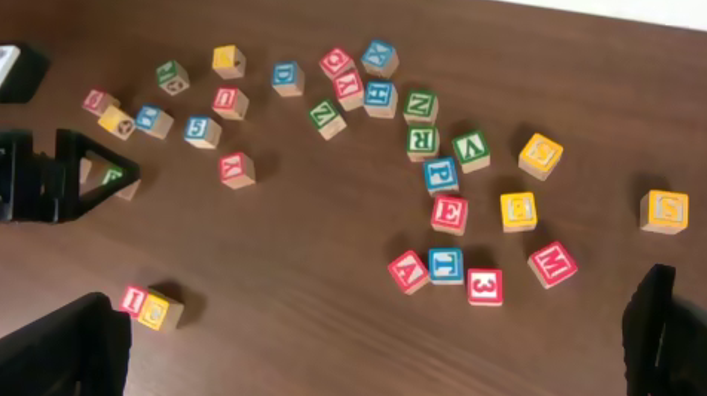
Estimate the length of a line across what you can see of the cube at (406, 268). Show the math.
Physical size ≈ 3.4 cm
Opposite edges: (399, 257), (420, 288)
Size in pixels = √((420 − 399)² + (288 − 257)²) = 37 px
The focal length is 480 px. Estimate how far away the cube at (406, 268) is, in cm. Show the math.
Depth = focal length × physical size ÷ size in pixels = 480 × 3.4 ÷ 37 = 44.1 cm
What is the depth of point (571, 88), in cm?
51.8
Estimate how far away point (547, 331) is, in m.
0.44
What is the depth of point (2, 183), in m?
0.33
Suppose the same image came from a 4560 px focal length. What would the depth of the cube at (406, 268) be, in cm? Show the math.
Depth = focal length × physical size ÷ size in pixels = 4560 × 3.4 ÷ 37 = 419.0 cm
